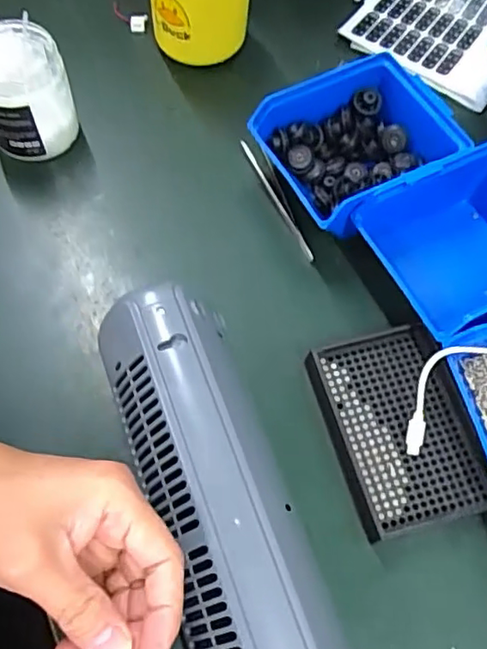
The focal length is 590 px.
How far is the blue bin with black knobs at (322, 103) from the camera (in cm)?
47.3
